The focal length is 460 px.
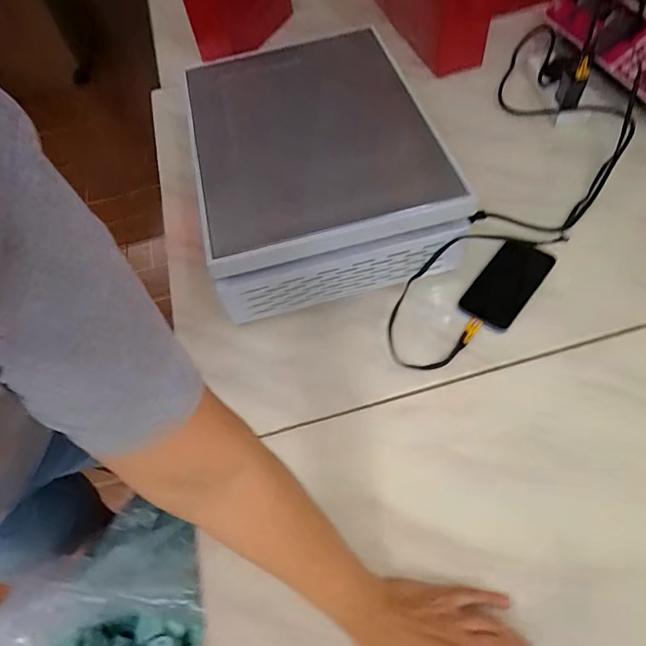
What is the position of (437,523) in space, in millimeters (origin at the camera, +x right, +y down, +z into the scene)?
(117, 205, 472)

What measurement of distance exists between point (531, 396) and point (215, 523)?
0.390 m

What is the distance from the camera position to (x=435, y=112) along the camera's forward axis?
971 millimetres

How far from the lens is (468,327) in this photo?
58.4 centimetres

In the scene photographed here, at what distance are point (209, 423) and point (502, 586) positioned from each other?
341mm

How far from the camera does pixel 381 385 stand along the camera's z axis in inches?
22.02

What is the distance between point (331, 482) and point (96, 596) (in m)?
0.316

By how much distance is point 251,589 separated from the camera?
448 mm

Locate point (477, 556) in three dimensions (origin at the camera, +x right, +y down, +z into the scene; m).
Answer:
(0.151, 0.229, 0.453)

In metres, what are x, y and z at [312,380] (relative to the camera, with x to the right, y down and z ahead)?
(-0.013, 0.071, 0.567)

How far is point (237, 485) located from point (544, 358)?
16.62 inches

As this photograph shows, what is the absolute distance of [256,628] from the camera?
17.15 inches

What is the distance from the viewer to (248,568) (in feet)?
1.492

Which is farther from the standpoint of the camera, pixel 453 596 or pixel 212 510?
pixel 453 596

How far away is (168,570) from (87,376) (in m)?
0.437

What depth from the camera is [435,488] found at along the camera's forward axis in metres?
0.491

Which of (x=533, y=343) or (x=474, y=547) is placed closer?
(x=474, y=547)

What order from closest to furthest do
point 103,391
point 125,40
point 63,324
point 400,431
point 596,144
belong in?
point 63,324
point 103,391
point 400,431
point 596,144
point 125,40

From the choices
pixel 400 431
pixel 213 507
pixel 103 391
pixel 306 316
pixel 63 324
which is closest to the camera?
pixel 63 324

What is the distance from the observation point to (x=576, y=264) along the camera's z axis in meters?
0.617

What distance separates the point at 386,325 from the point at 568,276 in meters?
0.251

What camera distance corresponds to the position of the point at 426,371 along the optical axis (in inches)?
22.29

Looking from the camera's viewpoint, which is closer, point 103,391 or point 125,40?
point 103,391
